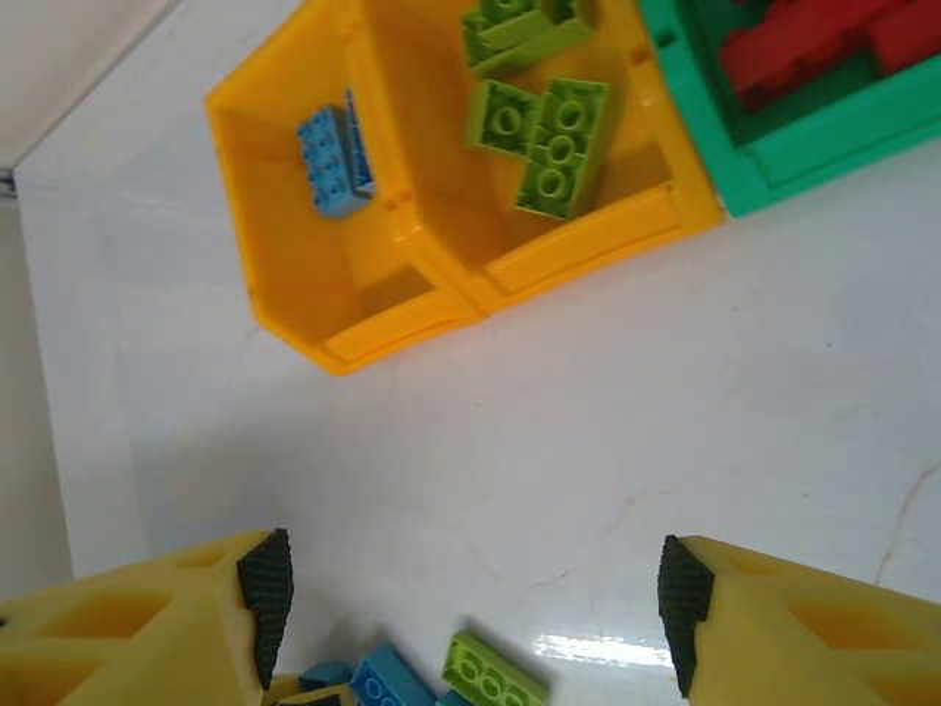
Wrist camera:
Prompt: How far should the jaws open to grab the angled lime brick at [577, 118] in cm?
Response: 3.7

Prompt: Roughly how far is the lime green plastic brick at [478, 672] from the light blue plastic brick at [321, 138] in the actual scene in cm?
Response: 34.1

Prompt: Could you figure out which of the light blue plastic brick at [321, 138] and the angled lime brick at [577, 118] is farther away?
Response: light blue plastic brick

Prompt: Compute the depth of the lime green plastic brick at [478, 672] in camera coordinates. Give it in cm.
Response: 33.7

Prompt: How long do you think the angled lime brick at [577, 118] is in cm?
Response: 6.3

